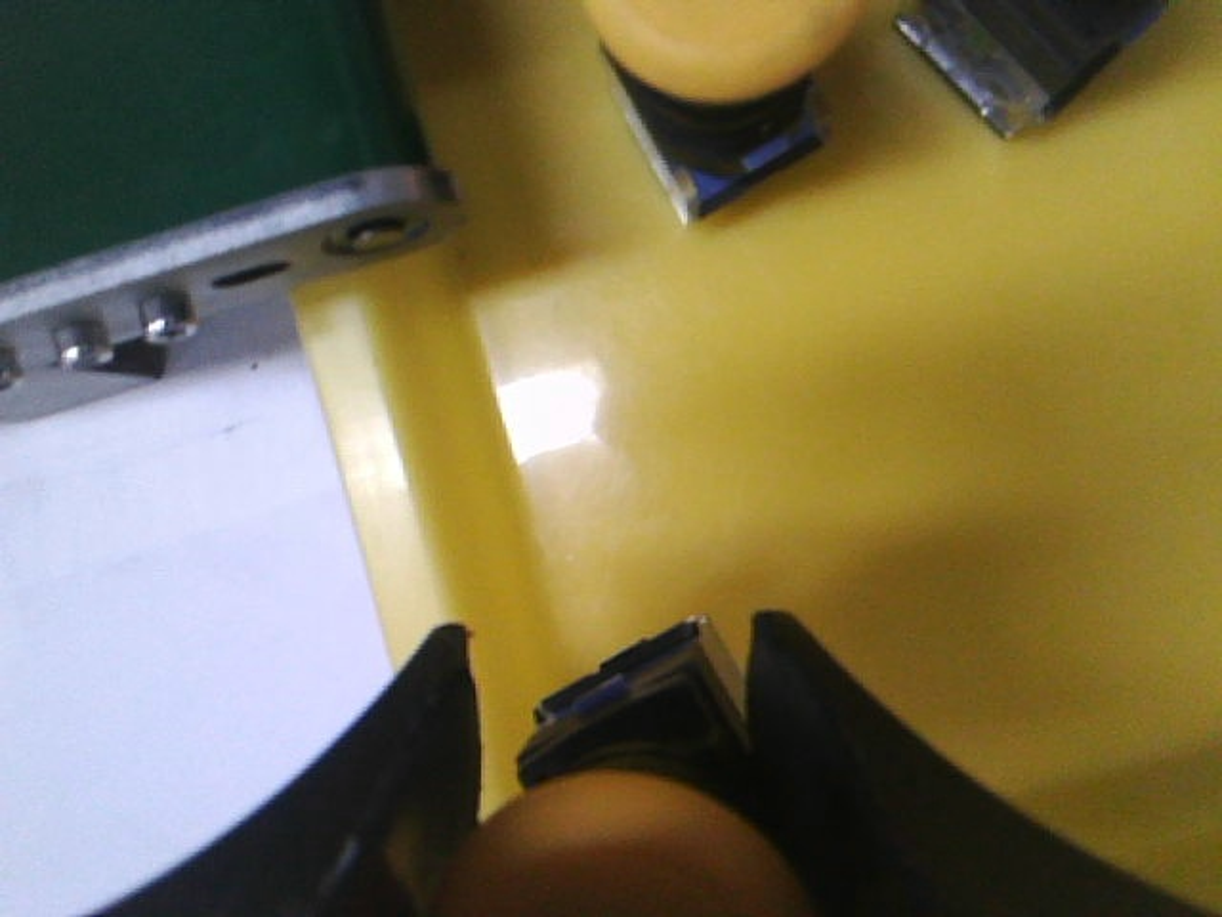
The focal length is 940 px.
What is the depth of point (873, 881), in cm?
6.9
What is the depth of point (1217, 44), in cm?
18.5
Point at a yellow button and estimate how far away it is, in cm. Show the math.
Location: (697, 48)
Edges: (610, 51), (833, 51)
Apparent size = 833 - 610 = 223 px
Physical size ~ 2.8 cm
Distance from the camera = focal length * physical size / apparent size = 940 * 2.8 / 223 = 11.8 cm
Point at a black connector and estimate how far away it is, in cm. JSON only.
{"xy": [1020, 58], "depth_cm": 16.3}
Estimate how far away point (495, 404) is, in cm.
19.6
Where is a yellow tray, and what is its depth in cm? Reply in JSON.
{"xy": [902, 402], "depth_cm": 18.9}
